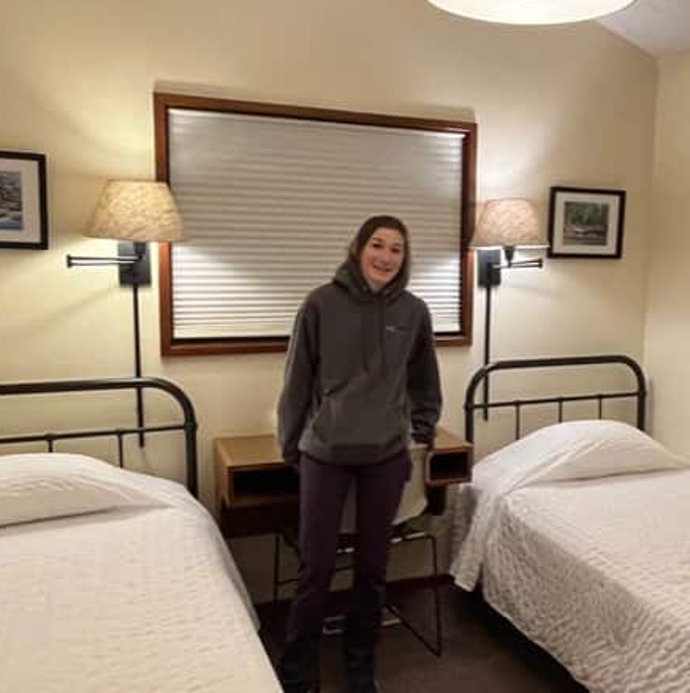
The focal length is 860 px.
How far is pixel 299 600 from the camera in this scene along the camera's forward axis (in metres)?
2.68

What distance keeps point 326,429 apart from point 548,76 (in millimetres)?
1916

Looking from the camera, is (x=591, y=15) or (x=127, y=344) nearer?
(x=591, y=15)

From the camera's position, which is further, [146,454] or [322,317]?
[146,454]

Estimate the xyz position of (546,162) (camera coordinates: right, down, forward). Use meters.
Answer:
(0.86, -0.78, 3.61)

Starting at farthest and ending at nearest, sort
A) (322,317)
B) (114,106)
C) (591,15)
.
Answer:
1. (114,106)
2. (322,317)
3. (591,15)

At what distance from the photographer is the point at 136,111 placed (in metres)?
3.16

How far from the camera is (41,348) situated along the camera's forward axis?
312 cm

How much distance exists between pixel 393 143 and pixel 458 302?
68 cm

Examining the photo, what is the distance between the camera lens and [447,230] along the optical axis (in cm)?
350

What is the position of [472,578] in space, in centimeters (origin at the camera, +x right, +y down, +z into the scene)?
(48, 87, 313)

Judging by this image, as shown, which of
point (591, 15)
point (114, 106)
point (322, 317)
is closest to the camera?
point (591, 15)

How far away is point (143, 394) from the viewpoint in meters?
3.24

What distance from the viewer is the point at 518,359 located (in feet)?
11.9

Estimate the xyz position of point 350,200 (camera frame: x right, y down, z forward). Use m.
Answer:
(0.04, -0.56, 3.38)

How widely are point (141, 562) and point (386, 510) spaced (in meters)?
0.76

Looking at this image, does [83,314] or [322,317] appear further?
[83,314]

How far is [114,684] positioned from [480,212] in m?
2.29

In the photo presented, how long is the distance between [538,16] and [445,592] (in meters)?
2.48

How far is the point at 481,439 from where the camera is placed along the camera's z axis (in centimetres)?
364

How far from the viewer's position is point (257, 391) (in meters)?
3.37

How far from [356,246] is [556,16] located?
0.99 m

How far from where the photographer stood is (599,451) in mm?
3146
